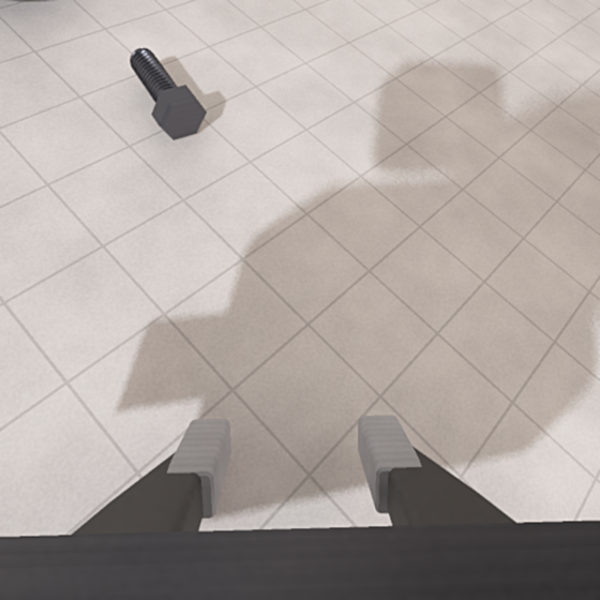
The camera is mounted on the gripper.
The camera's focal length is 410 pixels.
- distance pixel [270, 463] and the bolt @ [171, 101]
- 116 mm
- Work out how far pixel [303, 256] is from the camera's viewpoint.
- 133 mm
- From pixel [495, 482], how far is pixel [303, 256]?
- 86 mm
